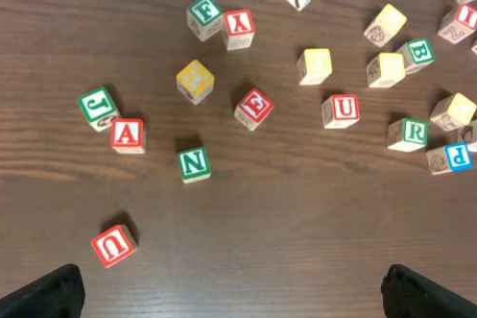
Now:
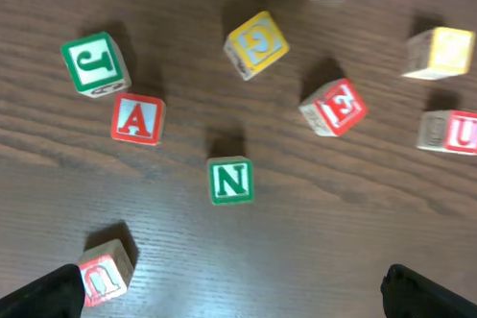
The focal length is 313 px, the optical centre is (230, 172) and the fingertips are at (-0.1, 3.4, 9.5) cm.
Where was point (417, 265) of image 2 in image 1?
[354, 215]
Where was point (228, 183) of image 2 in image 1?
[191, 164]
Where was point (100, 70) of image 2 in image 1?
[101, 108]
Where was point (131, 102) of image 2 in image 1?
[122, 123]
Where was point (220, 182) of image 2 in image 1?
[186, 165]
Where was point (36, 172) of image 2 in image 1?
[65, 186]
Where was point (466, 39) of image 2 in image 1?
[326, 53]
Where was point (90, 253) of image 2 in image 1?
[104, 232]
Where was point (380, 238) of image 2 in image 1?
[318, 197]
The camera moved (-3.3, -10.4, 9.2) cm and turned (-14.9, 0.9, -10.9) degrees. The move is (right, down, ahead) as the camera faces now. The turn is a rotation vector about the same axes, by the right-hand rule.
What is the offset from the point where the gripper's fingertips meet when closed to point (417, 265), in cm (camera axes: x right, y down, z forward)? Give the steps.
Match in image 1: (354, 215)
Lens distortion: small
Without the rotation = (354, 215) rotated by (14.9, -0.9, 10.9) degrees = (345, 156)
Disparity in y = 156 - 265 = -109 px
Pixels from centre = 156 - 172 = -16 px
Depth = (focal length * move down - pixels from centre * move ahead) / disparity = (313 * (-10.4) - (-16) * 9.2) / (-109) = (-3255.2 - (-147.2)) / (-109) = -3108 / (-109) = 28.5 cm
Right of the camera: about 17.3 cm
Down from the camera: about 8.6 cm
Offset = (right, down, depth) - fingertips = (17.3, 8.6, 28.5) - (-0.1, 3.4, 9.5) = (17.4, 5.2, 19.0) cm
Is that point where the fingertips would close? no
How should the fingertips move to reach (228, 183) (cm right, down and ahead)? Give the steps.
Match in image 1: (191, 164)
Lens distortion: small
Without the rotation = (191, 164) rotated by (14.9, -0.9, 10.9) degrees = (194, 72)
Disparity in y = 72 - 183 = -111 px
Pixels from centre = 72 - 172 = -100 px
Depth = (focal length * move down - pixels from centre * move ahead) / disparity = (313 * (-10.4) - (-100) * 9.2) / (-111) = (-3255.2 - (-920)) / (-111) = -2335.2 / (-111) = 21.0 cm
Right of the camera = (x - centre x) * depth / focal length = (228 - 230) * 21.0 / 313 = -0.1 cm
Down from the camera = (y - centre y) * depth / focal length = (183 - 172) * 21.0 / 313 = 0.7 cm
Offset = (right, down, depth) - fingertips = (-0.1, 0.7, 21.0) - (-0.1, 3.4, 9.5) = (0.0, -2.7, 11.5) cm
Is that point where the fingertips would close? no
